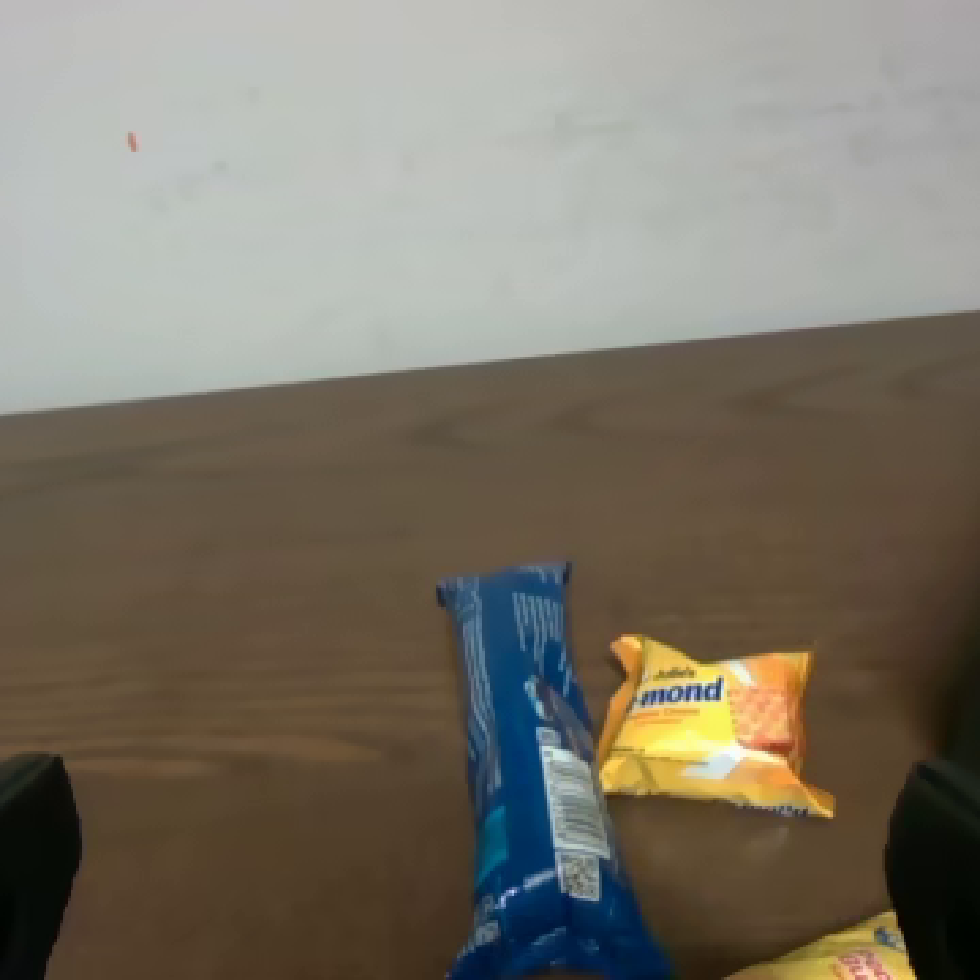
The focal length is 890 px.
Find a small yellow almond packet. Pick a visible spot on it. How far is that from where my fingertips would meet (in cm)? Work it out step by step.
Where the fingertips would meet: at (466, 805), depth: about 9.5 cm
Small yellow almond packet: at (700, 733), depth: about 27.7 cm
Ahead = object depth - fingertip depth = 27.7 - 9.5 = 18.2 cm
Right of the fingertips: about 7.2 cm
Down from the fingertips: about 4.2 cm
Straight-line distance = sqrt(ahead^2 + right^2 + down^2) = sqrt(18.2^2 + 7.2^2 + 4.2^2) = 20.0 cm
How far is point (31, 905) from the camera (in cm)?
8.7
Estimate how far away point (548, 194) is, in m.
0.561
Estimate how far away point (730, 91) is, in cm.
52.9
